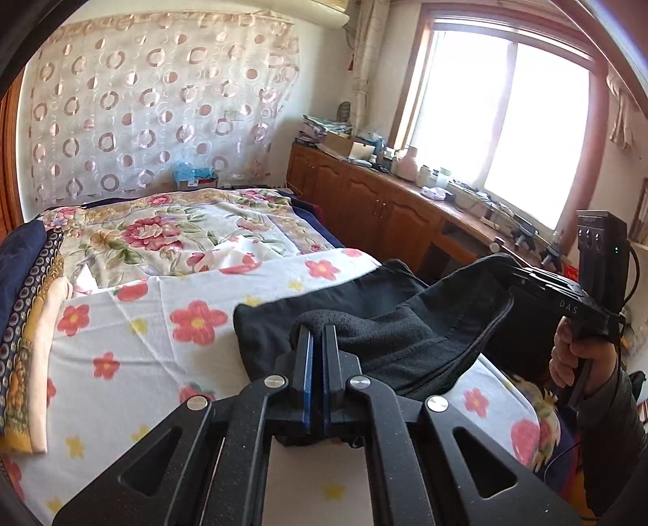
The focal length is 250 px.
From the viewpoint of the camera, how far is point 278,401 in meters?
0.072

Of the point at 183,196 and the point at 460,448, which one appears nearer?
the point at 460,448

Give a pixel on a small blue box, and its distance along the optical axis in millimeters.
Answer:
(194,176), 1555 millimeters

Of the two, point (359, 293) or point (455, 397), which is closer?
point (455, 397)

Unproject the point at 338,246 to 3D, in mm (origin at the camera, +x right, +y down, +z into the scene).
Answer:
(86, -113, 1062)

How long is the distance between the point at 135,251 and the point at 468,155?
1.883 meters

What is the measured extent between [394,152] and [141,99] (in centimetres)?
185.3

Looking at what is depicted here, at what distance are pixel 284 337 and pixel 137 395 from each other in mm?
158

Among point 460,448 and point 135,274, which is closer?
point 460,448

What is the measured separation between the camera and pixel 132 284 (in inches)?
10.45

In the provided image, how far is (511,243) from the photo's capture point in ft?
3.370

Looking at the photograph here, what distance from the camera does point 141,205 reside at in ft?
3.042

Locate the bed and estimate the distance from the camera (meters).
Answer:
(121, 324), 0.214 meters

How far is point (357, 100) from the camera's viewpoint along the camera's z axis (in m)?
1.676

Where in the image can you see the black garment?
[405, 336]

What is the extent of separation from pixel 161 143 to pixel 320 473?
1.961 metres

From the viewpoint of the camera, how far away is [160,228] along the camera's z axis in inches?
32.37

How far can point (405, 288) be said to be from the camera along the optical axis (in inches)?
12.97

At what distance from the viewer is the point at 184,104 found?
50.29 inches

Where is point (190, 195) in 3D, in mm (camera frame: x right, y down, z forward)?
(-652, -396, 1117)
